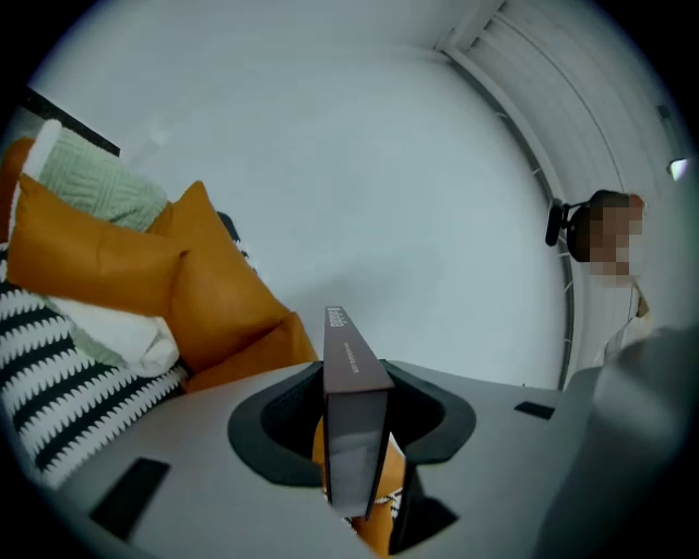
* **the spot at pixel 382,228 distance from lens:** 73.7cm
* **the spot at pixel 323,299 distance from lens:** 73.9cm
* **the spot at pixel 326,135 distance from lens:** 67.4cm
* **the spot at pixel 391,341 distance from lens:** 76.1cm
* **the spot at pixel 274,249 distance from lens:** 69.6cm
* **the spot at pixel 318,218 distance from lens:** 70.6cm
